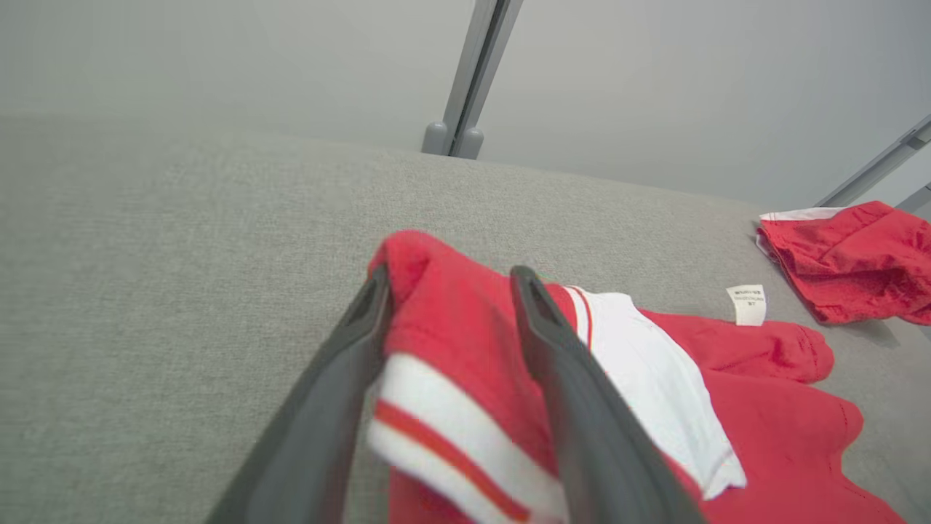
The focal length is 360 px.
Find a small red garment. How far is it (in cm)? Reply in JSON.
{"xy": [852, 257], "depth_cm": 34.5}
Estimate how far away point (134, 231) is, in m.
0.21
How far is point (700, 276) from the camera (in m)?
0.33
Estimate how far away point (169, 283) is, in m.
0.20
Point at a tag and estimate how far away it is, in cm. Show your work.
Position in the image: (748, 297)
Edges: (744, 284), (750, 325)
Span in the image = √((750 − 744)² + (325 − 284)²) = 41 px
Physical span ≈ 3.0 cm
Distance = focal length × physical span ÷ span in the image = 360 × 3.0 ÷ 41 = 26.3 cm
